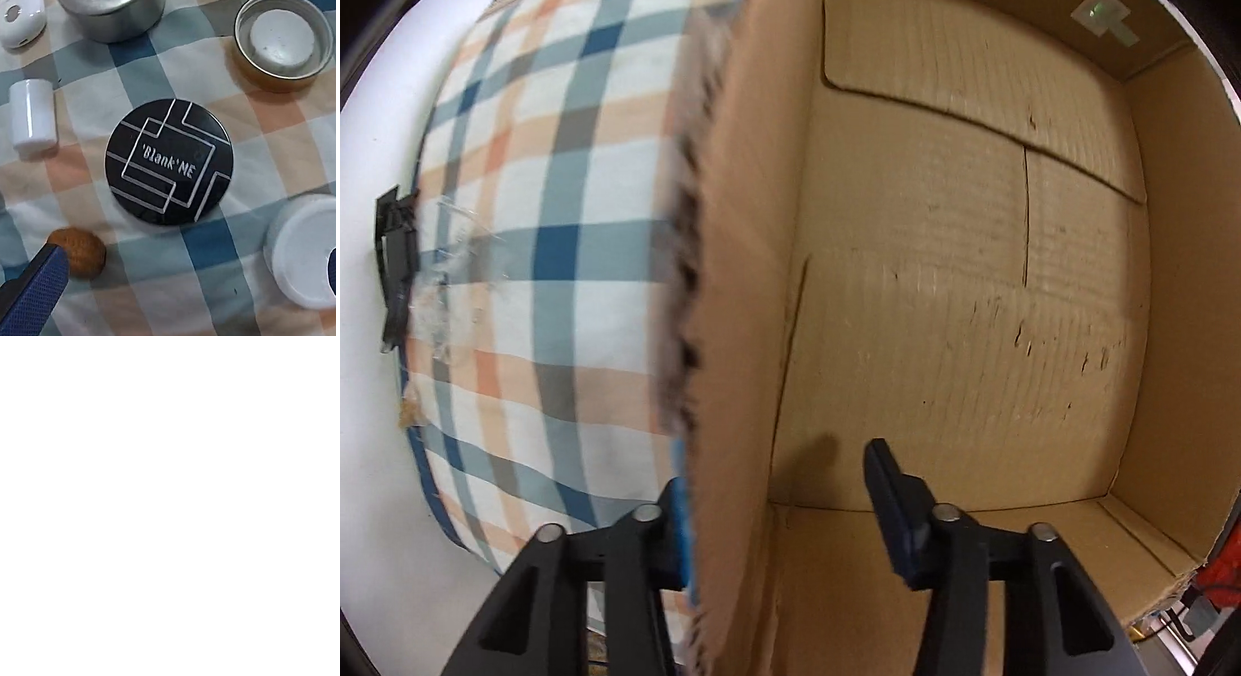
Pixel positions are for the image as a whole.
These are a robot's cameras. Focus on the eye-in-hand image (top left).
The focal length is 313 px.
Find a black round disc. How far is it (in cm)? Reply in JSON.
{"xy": [170, 162], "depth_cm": 18.3}
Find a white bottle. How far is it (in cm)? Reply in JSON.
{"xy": [33, 120], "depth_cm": 18.7}
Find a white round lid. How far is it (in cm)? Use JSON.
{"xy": [321, 249], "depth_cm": 16.6}
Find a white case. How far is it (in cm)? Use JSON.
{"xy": [21, 13], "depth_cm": 20.1}
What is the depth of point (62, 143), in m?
0.21
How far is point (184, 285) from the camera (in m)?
0.20
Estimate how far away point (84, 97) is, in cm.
21.0
